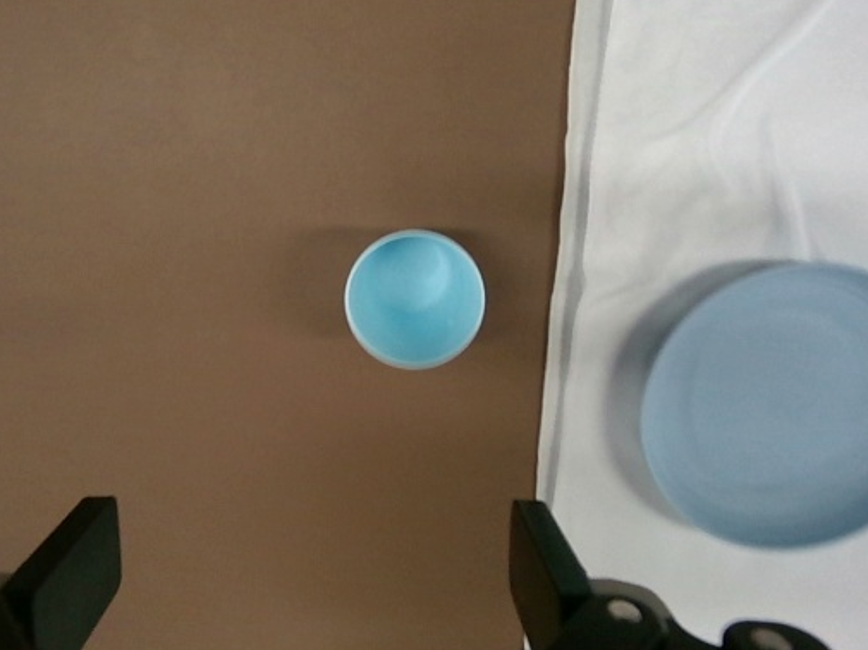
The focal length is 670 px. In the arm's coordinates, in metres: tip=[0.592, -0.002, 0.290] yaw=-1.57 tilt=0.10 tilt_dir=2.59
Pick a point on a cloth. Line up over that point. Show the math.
Cloth: at (734, 81)
Going straight down, the gripper lands at: (359, 324)
Offset right in the picture ≈ 0.232 m
Offset up in the picture ≈ 0.140 m
Picture right, in the arm's axes = (cos(yaw), sin(yaw)) = (cos(-1.57), sin(-1.57)) = (0.001, -1.000)
Picture up, in the arm's axes = (-sin(yaw), cos(yaw)) = (1.000, 0.001)
Move = offset right × picture right + offset up × picture up = 0.232 × (0.001, -1.000) + 0.140 × (1.000, 0.001) = (0.140, -0.232) m
New position = tip + move = (0.592, -0.002) + (0.140, -0.232) = (0.732, -0.234) m
Distance to move = √(0.140² + (-0.232)²) = 0.271 m
Lined up to begin with (within 0.02 m)? 0.271 ≥ 0.02, so no
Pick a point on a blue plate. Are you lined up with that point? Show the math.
Blue plate: at (772, 391)
Going straight down, the gripper lands at: (359, 324)
Offset right in the picture ≈ 0.273 m
Offset up in the picture ≈ -0.060 m
Picture right, in the arm's axes = (cos(yaw), sin(yaw)) = (cos(-1.57), sin(-1.57)) = (0.001, -1.000)
Picture up, in the arm's axes = (-sin(yaw), cos(yaw)) = (1.000, 0.001)
Move = offset right × picture right + offset up × picture up = 0.273 × (0.001, -1.000) + (-0.060) × (1.000, 0.001) = (-0.060, -0.273) m
New position = tip + move = (0.592, -0.002) + (-0.060, -0.273) = (0.532, -0.275) m
Distance to move = √((-0.060)² + (-0.273)²) = 0.280 m
Lined up (within 0.02 m)? 0.280 ≥ 0.02, so no
